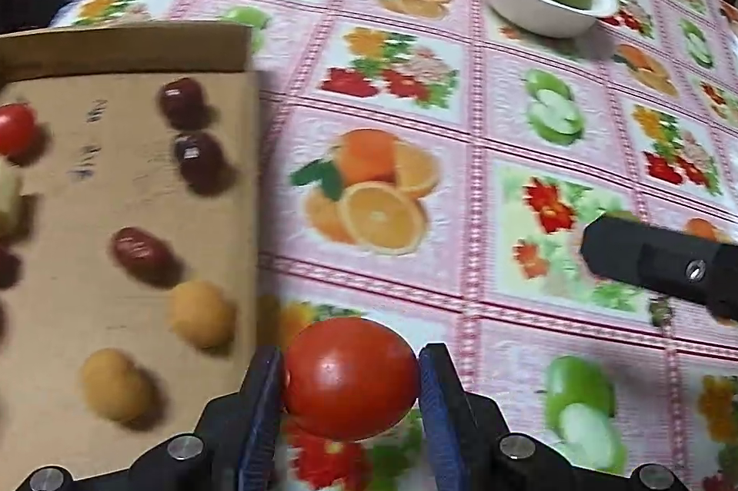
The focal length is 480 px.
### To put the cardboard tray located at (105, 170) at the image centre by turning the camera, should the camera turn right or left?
left

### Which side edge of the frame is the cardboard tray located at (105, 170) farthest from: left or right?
right

